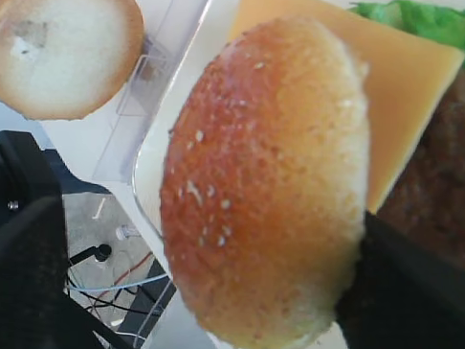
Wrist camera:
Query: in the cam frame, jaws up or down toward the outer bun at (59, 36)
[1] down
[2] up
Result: 2
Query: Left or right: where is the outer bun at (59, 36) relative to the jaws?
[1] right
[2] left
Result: 2
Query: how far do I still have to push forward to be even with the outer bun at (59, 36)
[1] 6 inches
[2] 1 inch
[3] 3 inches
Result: 1
